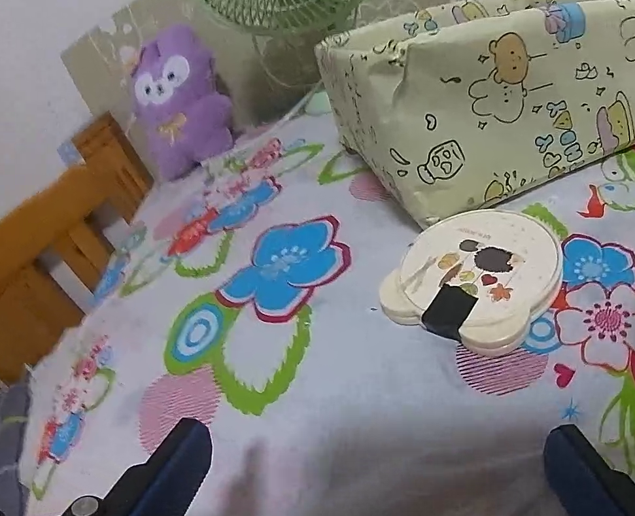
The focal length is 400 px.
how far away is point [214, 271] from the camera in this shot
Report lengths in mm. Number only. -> 276
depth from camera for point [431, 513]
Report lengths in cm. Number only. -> 10.0
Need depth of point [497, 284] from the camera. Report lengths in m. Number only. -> 0.147
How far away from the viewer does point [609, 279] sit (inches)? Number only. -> 5.2
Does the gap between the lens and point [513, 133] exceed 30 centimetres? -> No.
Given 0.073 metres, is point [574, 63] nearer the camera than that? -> No.
